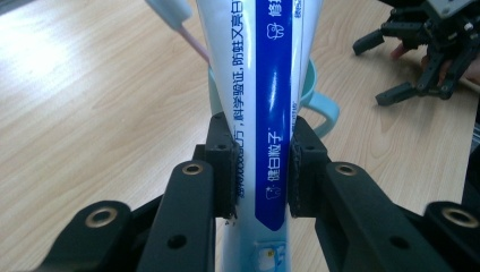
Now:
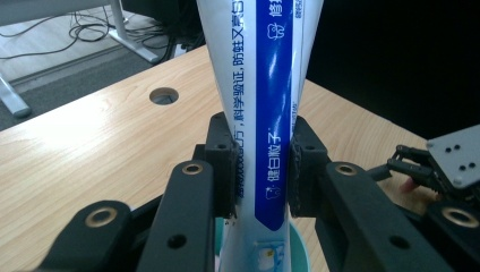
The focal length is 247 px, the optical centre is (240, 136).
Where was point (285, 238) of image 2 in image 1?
on the gripper
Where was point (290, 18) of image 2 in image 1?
moved
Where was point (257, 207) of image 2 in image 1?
moved
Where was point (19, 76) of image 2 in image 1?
out of view
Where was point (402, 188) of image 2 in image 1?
[392, 54]
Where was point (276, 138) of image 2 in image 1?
moved
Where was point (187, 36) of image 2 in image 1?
out of view
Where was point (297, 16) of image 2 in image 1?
moved
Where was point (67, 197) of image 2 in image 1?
[82, 71]
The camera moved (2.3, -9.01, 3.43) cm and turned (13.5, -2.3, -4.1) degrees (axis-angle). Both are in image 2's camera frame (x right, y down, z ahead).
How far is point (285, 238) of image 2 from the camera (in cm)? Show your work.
Match in image 1: it moves with the camera, so can't triangulate
Depth by eye: about 9.6 cm
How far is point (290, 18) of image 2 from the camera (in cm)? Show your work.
Match in image 1: it moved, so can't triangulate
Depth by eye: about 7.8 cm
